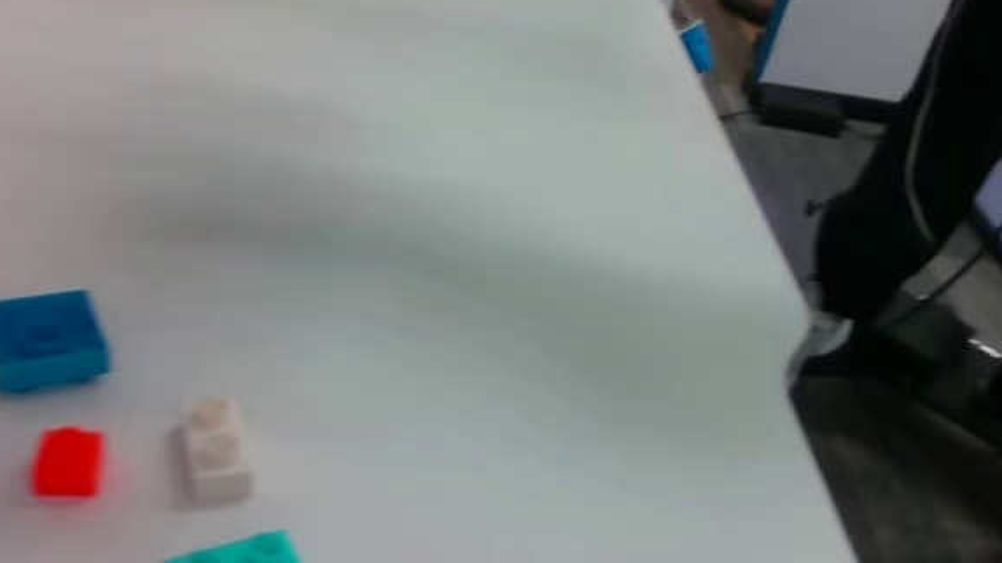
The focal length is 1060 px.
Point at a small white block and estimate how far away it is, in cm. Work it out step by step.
Location: (219, 476)
Edges: (207, 399), (224, 503)
Span in pixels = √((224 − 207)² + (503 − 399)²) = 105 px
Actual span ≈ 3.1 cm
Distance from the camera = focal length × actual span ÷ span in pixels = 1060 × 3.1 ÷ 105 = 31.3 cm
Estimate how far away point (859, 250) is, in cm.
133.9
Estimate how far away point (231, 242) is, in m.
0.391
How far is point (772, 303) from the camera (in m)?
0.414
